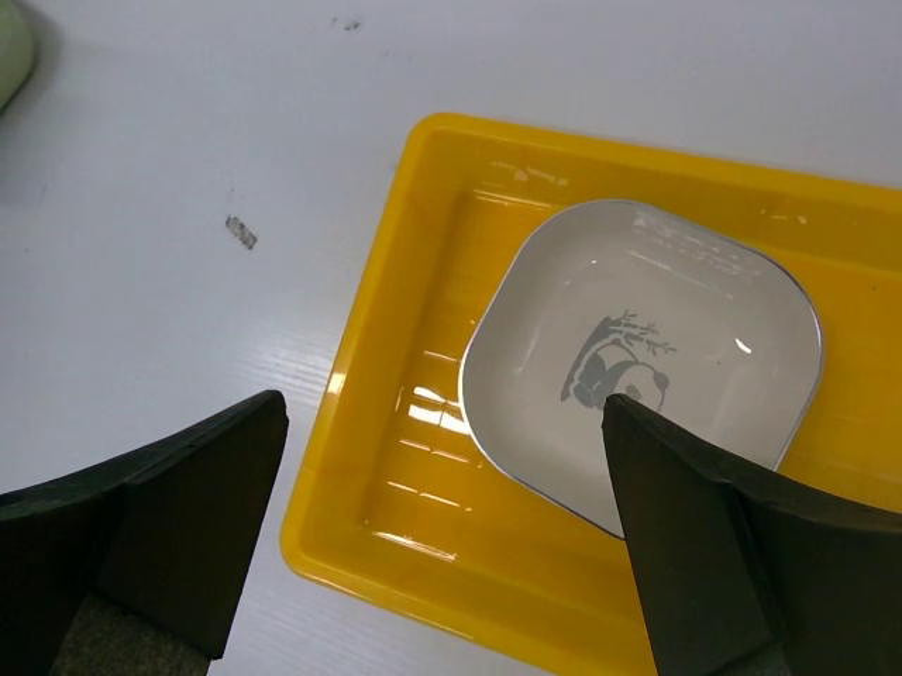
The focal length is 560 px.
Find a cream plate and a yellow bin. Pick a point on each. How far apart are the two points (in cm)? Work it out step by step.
Cream plate: at (663, 366), depth: about 28.8 cm
Yellow bin: at (369, 423), depth: about 30.5 cm
Gap in the image plane: about 15.9 cm
Depth gap = 30.5 - 28.8 = 1.7 cm
Distance = sqrt(gap in the image plane^2 + depth gap^2) = sqrt(15.9^2 + 1.7^2) = 16.0 cm
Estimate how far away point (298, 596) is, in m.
0.318
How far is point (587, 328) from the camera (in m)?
0.298
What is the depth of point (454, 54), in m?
0.368
